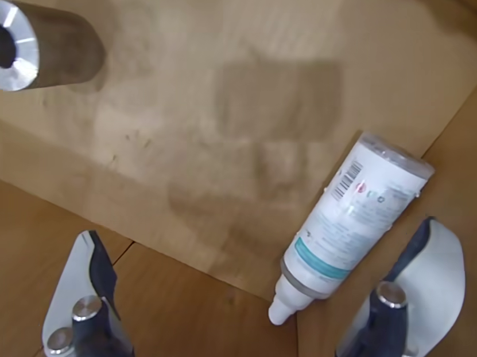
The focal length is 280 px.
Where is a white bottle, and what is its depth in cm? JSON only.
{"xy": [378, 180], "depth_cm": 13.5}
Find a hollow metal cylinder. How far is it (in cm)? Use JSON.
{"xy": [19, 45], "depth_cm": 11.2}
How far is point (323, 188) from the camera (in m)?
0.17
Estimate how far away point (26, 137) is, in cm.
18.2
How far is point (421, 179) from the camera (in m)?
0.13
